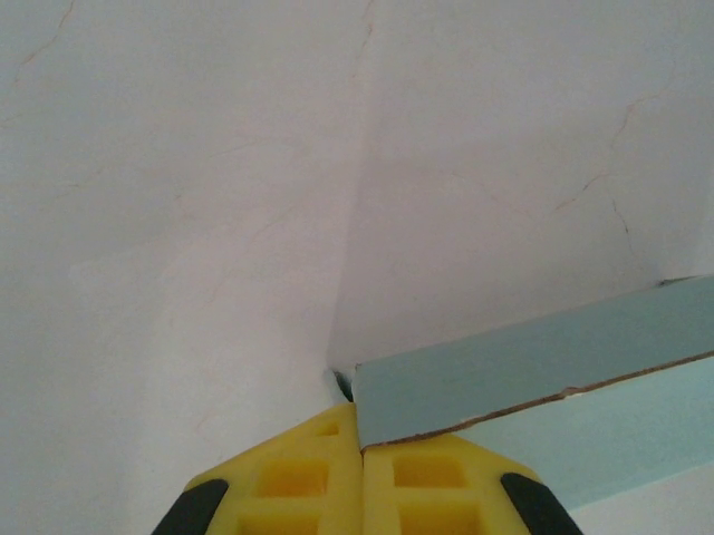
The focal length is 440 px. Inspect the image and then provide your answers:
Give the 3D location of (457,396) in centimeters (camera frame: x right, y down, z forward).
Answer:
(2.0, 2.5, 8.6)

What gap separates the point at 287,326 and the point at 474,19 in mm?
212

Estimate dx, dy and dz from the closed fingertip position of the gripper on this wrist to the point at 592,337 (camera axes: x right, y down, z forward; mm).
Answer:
(52, -19, 6)

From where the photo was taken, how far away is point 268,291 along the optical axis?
0.746ft

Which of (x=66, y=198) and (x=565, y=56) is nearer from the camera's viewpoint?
(x=66, y=198)

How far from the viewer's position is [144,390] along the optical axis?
0.21m

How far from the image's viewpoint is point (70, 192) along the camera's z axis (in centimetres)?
22.4

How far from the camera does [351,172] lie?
241 millimetres

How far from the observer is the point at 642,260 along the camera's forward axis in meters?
0.25

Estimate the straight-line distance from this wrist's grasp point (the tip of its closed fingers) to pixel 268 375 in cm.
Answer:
13.8

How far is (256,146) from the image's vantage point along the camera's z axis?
23.7 cm

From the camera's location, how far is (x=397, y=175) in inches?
9.57

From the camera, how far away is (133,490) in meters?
0.21

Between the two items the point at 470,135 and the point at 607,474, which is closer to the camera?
the point at 607,474

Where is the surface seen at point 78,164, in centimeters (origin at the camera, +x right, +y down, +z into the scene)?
(-14.5, -5.3, 22.6)

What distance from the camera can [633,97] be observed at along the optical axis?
0.27 metres

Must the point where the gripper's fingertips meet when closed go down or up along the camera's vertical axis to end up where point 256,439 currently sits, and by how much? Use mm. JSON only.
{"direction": "down", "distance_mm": 51}

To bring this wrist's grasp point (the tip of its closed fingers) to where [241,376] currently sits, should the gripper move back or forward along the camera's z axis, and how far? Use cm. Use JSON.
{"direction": "forward", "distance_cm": 12.7}

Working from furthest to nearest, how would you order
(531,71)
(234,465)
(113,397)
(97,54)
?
(531,71) > (97,54) > (113,397) > (234,465)

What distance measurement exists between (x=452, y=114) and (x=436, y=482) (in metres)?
0.22

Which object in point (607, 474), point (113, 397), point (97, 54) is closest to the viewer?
point (607, 474)

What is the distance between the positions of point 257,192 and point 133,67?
0.318ft

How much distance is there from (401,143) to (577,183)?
0.348ft

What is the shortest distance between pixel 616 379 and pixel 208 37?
0.26m

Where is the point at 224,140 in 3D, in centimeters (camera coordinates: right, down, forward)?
(-7.2, -6.8, 23.6)

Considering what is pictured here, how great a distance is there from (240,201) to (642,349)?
192 millimetres

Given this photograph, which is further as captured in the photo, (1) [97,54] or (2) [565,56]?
(2) [565,56]
